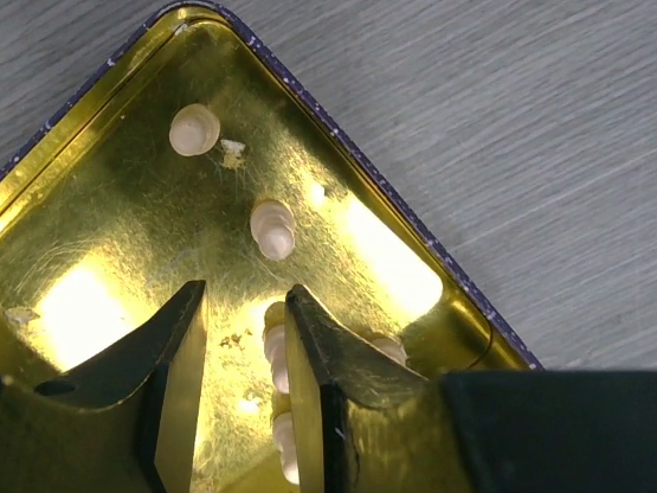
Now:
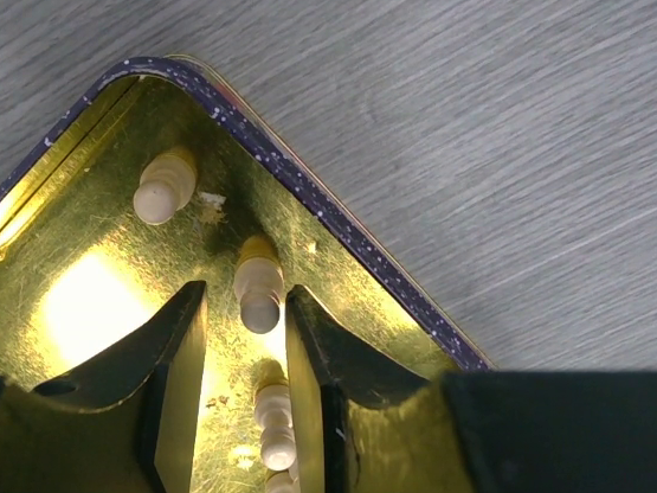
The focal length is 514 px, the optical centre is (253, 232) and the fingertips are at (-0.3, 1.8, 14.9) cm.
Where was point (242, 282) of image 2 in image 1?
[260, 217]
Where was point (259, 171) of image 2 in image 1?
[276, 121]
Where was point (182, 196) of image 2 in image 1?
[211, 134]
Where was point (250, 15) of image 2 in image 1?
out of view
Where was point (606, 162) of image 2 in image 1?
[578, 123]
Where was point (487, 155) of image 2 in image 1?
[474, 114]
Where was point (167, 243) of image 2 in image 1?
[191, 186]
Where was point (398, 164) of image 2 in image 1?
[397, 120]
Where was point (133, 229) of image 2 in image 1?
[161, 172]
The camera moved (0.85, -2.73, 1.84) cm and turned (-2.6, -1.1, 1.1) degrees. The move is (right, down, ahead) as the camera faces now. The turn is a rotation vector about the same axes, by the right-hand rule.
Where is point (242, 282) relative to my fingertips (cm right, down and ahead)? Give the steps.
Same point in image 1: (260, 217)
Lens distortion: small
With the camera's turn undone = (260, 217) rotated by (2.6, 1.1, -1.1) degrees = (269, 193)
Shift in y = 193 - 282 = -89 px
Pixels from centre = 193 - 232 = -39 px
Depth = (focal length * move down - pixels from centre * move ahead) / shift = (514 * (-2.73) - (-39) * 1.84) / (-89) = (-1403.22 - (-71.76)) / (-89) = -1331.46 / (-89) = 15.0 cm
Right of the camera = (x - centre x) * depth / focal length = (242 - 253) * 15.0 / 514 = -0.3 cm
Down from the camera = (y - centre y) * depth / focal length = (282 - 232) * 15.0 / 514 = 1.5 cm
From the fingertips = (right, down, depth) - fingertips = (-0.3, 1.5, 15.0) - (-0.3, 1.8, 14.9) = (0.0, -0.3, 0.1) cm
Between the fingers? yes
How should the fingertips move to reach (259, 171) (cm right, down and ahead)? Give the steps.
Same point in image 1: (276, 121)
Lens distortion: small
With the camera's turn undone = (276, 121) rotated by (2.6, 1.1, -1.1) degrees = (284, 96)
Shift in y = 96 - 171 = -75 px
Pixels from centre = 96 - 232 = -136 px
Depth = (focal length * move down - pixels from centre * move ahead) / shift = (514 * (-2.73) - (-136) * 1.84) / (-75) = (-1403.22 - (-250.24)) / (-75) = -1152.98 / (-75) = 15.4 cm
Right of the camera = (x - centre x) * depth / focal length = (259 - 253) * 15.4 / 514 = 0.2 cm
Down from the camera = (y - centre y) * depth / focal length = (171 - 232) * 15.4 / 514 = -1.8 cm
From the fingertips = (right, down, depth) - fingertips = (0.2, -1.8, 15.4) - (-0.3, 1.8, 14.9) = (0.5, -3.6, 0.5) cm
Between the fingers? no
